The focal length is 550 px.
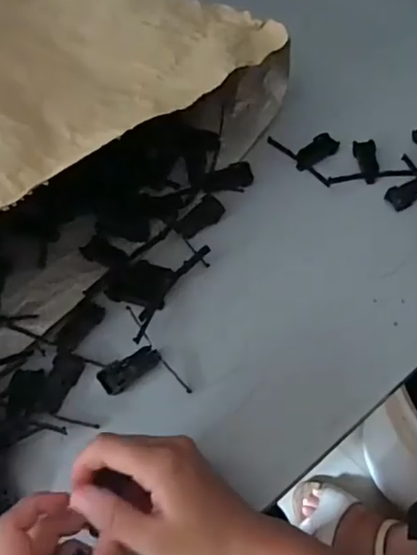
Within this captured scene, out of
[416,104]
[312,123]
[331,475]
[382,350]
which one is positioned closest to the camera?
[382,350]

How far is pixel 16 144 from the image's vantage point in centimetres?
40.8

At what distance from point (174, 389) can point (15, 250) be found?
0.18 m

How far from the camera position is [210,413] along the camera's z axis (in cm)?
41.0

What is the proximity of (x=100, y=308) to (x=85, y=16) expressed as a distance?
253 millimetres

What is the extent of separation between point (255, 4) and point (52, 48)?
0.44 m

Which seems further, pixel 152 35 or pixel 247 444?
pixel 152 35

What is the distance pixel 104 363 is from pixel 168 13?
0.32 meters

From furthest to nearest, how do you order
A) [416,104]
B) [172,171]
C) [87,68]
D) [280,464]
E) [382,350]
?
[416,104], [172,171], [87,68], [382,350], [280,464]

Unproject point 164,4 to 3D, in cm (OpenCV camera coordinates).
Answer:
(-3.7, -24.8, 53.0)

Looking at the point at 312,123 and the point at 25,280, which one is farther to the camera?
the point at 312,123

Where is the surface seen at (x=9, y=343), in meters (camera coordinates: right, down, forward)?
(-0.149, 0.052, 0.440)

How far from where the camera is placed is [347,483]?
35.21 inches

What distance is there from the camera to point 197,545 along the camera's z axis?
308 mm

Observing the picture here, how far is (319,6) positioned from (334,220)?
44.2 cm

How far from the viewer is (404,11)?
74.0 cm

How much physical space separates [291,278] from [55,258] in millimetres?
199

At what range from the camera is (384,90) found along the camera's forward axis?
30.37 inches

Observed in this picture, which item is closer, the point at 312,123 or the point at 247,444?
the point at 247,444

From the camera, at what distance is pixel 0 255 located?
47.4cm

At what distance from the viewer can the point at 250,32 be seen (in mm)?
521

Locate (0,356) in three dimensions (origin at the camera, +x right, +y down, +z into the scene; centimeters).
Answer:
(-15.2, 6.0, 43.1)

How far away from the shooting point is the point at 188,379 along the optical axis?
1.407 ft
